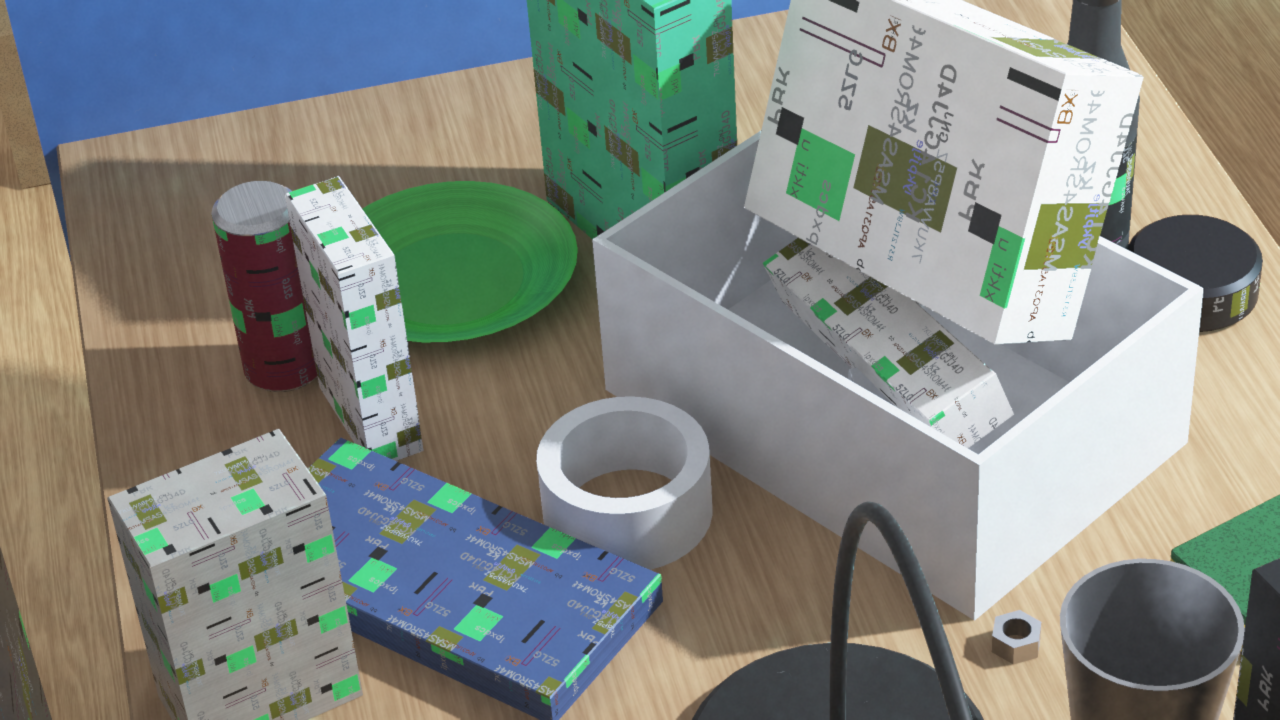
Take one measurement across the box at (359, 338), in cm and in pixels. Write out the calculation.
Actual size ≈ 17.0 cm
Edges: (331, 179), (380, 454)
Size in the image = sqrt((380 - 331)^2 + (454 - 179)^2) = 279 px
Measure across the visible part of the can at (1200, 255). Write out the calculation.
Actual size ≈ 8.5 cm
Edges: (1166, 217), (1250, 312)
Size in the image = sqrt((1250 - 1166)^2 + (312 - 217)^2) = 127 px
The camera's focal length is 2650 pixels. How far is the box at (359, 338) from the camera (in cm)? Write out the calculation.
Depth = focal length * actual size / size in the image = 2650 * 17.0 / 279 = 161.5 cm
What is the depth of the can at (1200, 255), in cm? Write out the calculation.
Depth = focal length * actual size / size in the image = 2650 * 8.5 / 127 = 177.4 cm
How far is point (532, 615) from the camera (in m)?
1.492
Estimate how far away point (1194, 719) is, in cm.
132.8
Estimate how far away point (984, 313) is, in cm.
148.2
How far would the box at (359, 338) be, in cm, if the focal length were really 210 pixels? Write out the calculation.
Depth = focal length * actual size / size in the image = 210 * 17.0 / 279 = 12.8 cm
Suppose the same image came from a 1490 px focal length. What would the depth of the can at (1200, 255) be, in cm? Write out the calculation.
Depth = focal length * actual size / size in the image = 1490 * 8.5 / 127 = 99.7 cm
